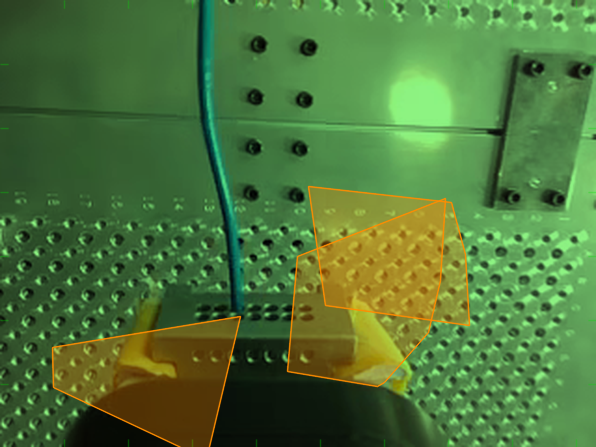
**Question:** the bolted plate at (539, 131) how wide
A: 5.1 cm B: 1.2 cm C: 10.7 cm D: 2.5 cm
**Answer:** A

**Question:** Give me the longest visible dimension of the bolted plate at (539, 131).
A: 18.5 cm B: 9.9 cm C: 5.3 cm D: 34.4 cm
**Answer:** B

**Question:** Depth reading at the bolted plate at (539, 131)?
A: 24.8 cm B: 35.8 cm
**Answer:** B

